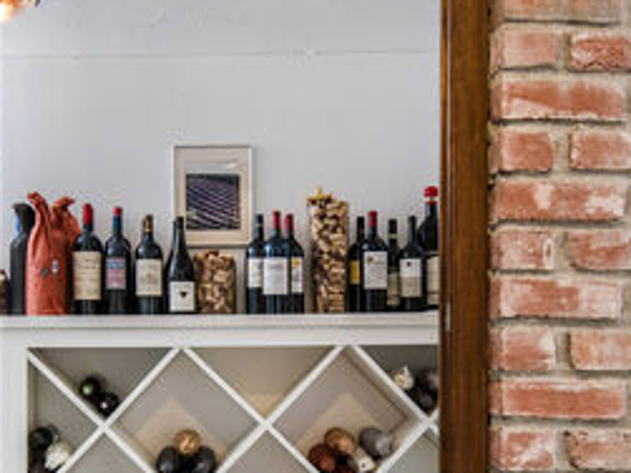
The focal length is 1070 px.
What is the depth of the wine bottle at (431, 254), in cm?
309.0
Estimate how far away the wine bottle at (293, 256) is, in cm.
306.8
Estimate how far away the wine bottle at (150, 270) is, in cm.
300.9
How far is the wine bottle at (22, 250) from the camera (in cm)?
311.3
